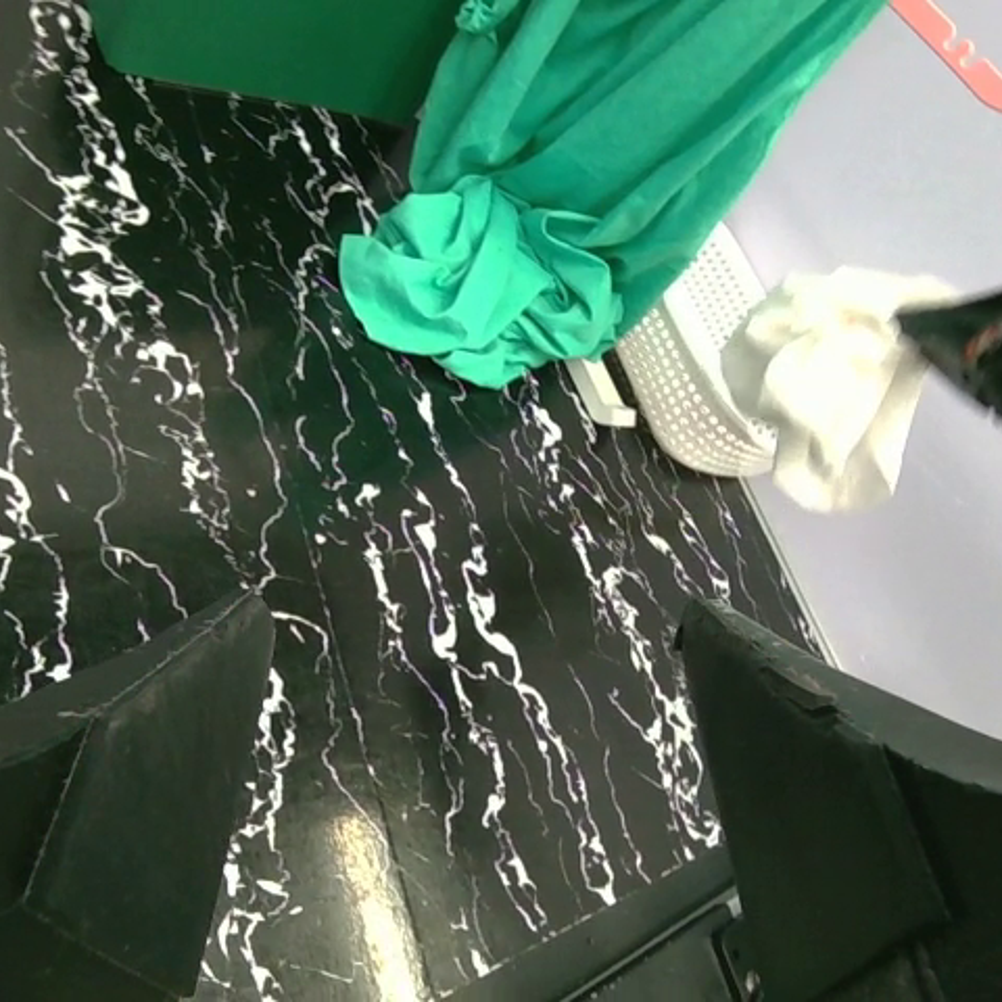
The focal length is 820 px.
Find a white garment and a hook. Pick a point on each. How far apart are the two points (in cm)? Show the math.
White garment: at (819, 366), depth ~ 52.0 cm
Hook: at (1000, 92), depth ~ 48.2 cm
Gap in the image plane ~ 18.4 cm
Depth gap = 52.0 - 48.2 = 3.8 cm
Straight-line distance = sqrt(gap in the image plane**2 + depth gap**2) = sqrt(18.4**2 + 3.8**2) = 18.8 cm
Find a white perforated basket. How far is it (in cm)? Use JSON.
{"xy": [671, 349], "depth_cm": 73.2}
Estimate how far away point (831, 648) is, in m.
0.861
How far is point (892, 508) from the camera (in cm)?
83.8
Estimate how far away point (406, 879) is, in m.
0.424
